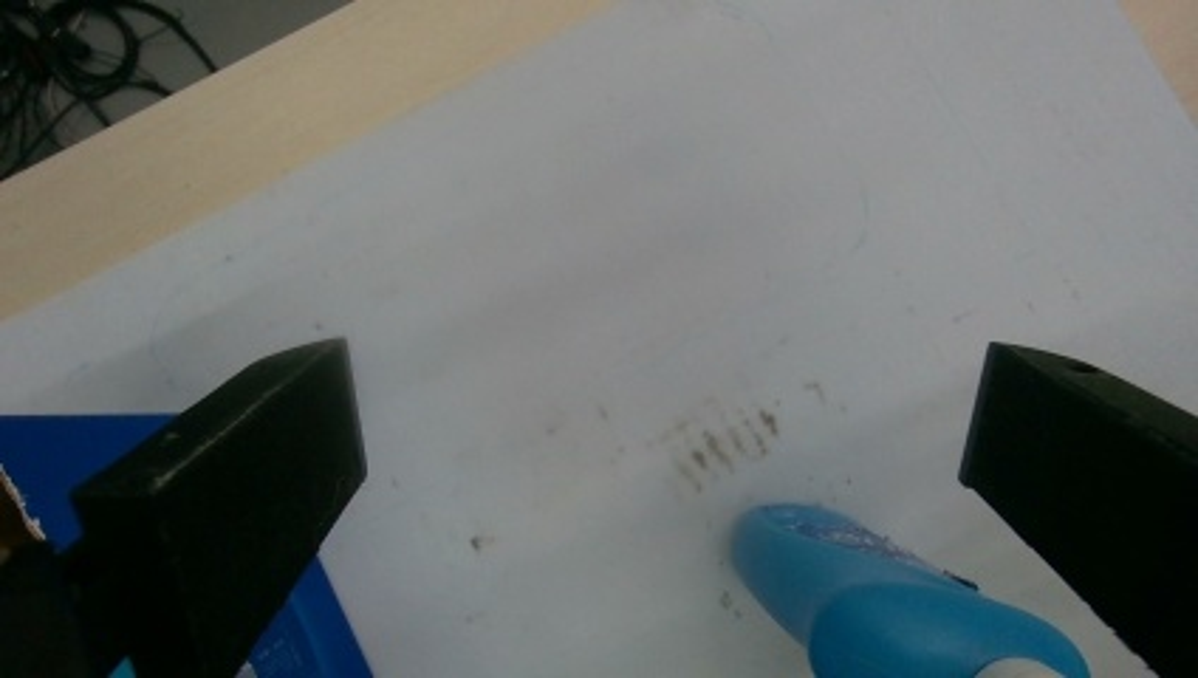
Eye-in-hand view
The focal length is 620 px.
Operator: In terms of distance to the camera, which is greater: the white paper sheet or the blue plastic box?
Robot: The white paper sheet
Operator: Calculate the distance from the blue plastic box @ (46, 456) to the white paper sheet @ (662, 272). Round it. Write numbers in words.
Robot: Eleven inches
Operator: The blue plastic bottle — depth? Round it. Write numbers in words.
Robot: Eight inches
